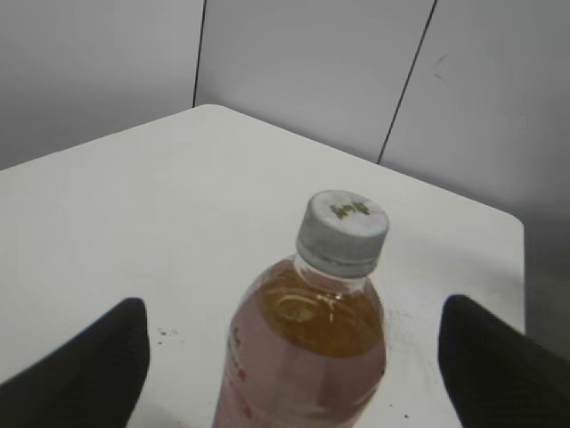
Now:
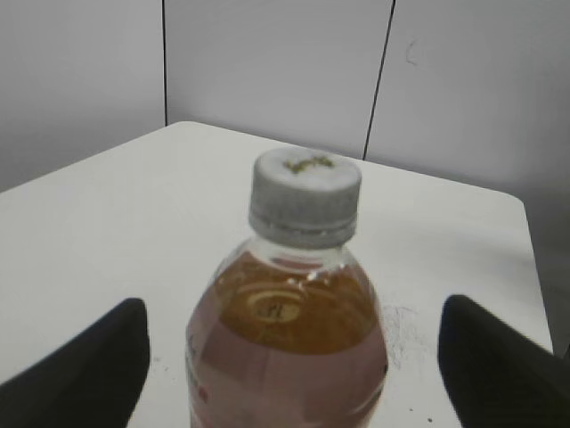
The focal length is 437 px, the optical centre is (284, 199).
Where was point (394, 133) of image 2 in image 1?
[411, 141]
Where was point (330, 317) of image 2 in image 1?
[349, 331]
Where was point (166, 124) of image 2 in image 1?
[194, 104]
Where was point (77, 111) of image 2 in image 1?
[112, 80]
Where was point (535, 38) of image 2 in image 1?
[560, 71]
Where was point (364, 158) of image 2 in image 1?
[379, 162]
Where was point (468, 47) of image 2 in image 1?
[494, 70]
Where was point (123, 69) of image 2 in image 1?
[159, 44]
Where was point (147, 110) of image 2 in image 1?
[176, 85]
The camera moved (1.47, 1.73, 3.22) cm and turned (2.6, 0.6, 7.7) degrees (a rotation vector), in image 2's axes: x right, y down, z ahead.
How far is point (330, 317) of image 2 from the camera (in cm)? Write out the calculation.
Match in image 1: (349, 331)
Lens distortion: small
Without the rotation = (349, 331) rotated by (-2.6, -0.6, -7.7) degrees = (364, 343)
Parallax in x = 364 − 330 = 34 px
Pixels from centre = 364 − 284 = 80 px
Depth = (focal length × move right − pixels from centre × move ahead) ÷ parallax = (437 × 1.47 − 80 × 3.22) ÷ 34 = (642.39 − 257.6) ÷ 34 = 384.79 ÷ 34 = 11.3 cm
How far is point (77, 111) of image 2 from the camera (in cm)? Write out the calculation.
Match in image 1: (112, 80)
Lens distortion: small
Without the rotation = (112, 80) rotated by (-2.6, -0.6, -7.7) degrees = (95, 125)
Parallax in x = 95 − 77 = 18 px
Pixels from centre = 95 − 284 = -189 px
Depth = (focal length × move right − pixels from centre × move ahead) ÷ parallax = (437 × 1.47 − (-189) × 3.22) ÷ 18 = (642.39 − (-608.58)) ÷ 18 = 1250.97 ÷ 18 = 69.5 cm
